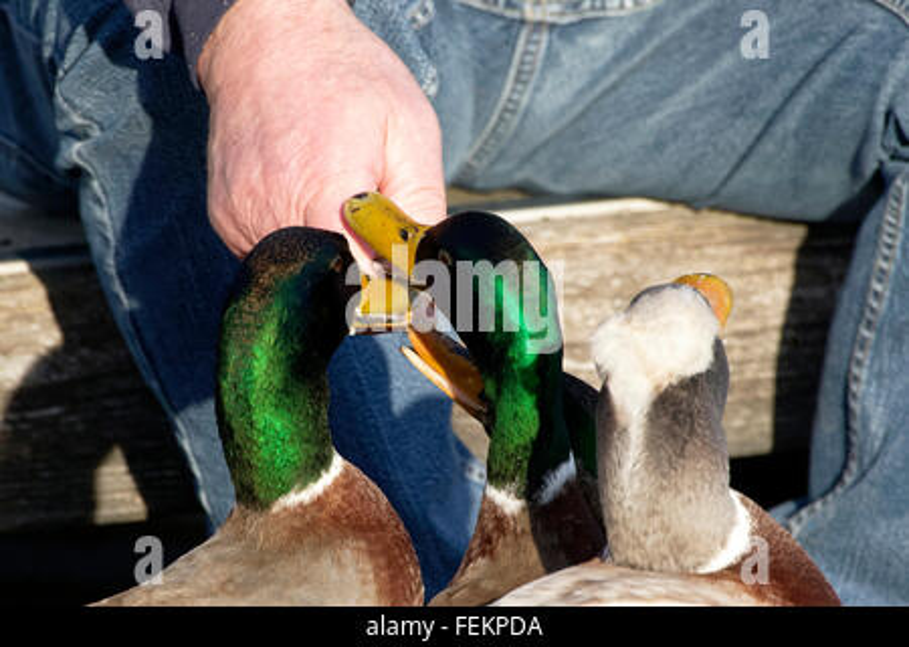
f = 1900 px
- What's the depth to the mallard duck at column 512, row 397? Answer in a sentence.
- In this image, the depth of the mallard duck at column 512, row 397 is roughly 35.6 in.
